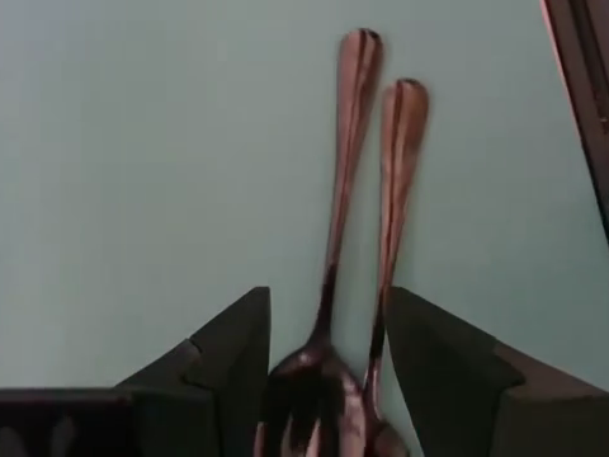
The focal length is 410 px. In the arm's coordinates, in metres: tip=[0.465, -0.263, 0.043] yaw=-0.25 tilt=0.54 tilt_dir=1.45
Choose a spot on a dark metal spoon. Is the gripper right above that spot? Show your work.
Dark metal spoon: pixel (311, 419)
Where the gripper would land: (328, 305)
Error right in the image ≈ -0.007 m
Error up in the image ≈ -0.040 m
Image right, in the arm's axes = (cos(yaw), sin(yaw)) = (cos(-0.25), sin(-0.25)) = (0.969, -0.247)
Image up, in the arm's axes = (-sin(yaw), cos(yaw)) = (0.247, 0.969)
Move = error right × image right + error up × image up = -0.007 × (0.969, -0.247) + (-0.040) × (0.247, 0.969) = (-0.017, -0.037) m
New position = tip + move = (0.465, -0.263) + (-0.017, -0.037) = (0.448, -0.300) m
Length of the move = √((-0.017)² + (-0.037)²) = 0.041 m
Lined up (within 0.02 m)? 0.041 ≥ 0.02, so no
